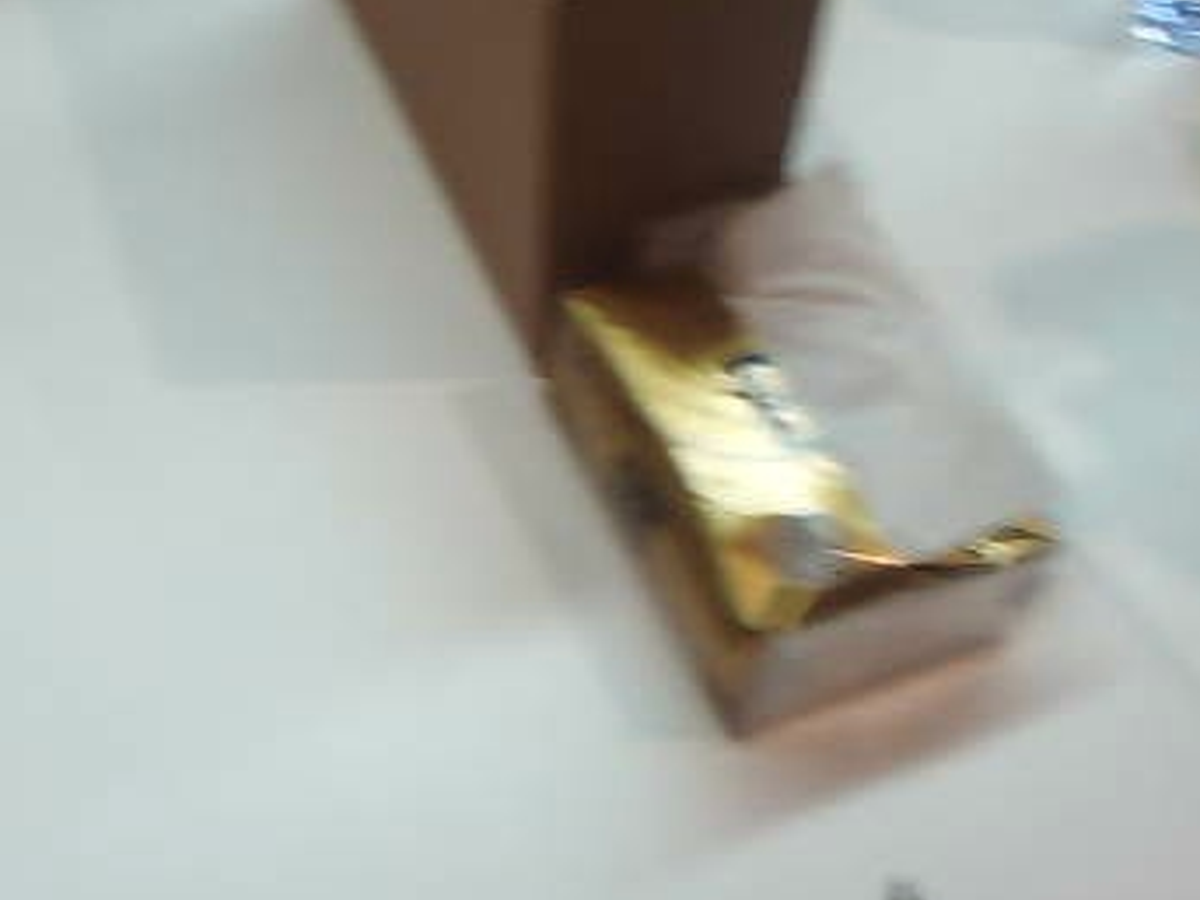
the gold tissue pack at (830,551) breadth ... 11.3 cm
the gold tissue pack at (830,551) distance from lens ... 44.5 cm
